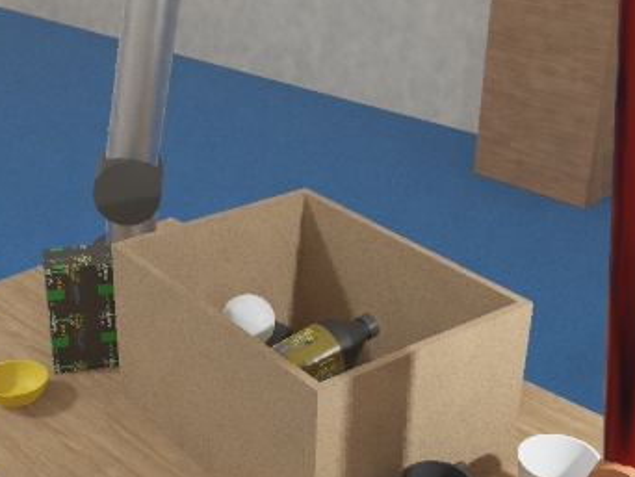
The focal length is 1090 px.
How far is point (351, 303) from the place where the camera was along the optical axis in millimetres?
1447

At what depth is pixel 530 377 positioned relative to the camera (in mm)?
2640

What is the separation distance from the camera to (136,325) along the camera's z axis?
1.313 metres

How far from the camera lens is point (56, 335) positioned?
1421 millimetres

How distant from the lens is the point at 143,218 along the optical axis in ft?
5.429

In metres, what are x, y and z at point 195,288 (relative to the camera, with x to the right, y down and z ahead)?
(-0.158, 0.065, 1.407)

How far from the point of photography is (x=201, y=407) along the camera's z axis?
4.041 feet

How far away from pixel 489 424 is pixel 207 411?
1.045 ft

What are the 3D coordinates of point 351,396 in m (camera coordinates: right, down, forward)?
(0.033, 0.155, 1.066)

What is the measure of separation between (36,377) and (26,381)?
1.5cm

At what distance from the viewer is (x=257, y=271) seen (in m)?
1.466

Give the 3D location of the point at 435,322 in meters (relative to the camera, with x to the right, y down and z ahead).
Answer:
(0.142, 0.101, 1.323)

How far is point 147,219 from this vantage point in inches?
65.22

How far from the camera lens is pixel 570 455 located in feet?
3.927
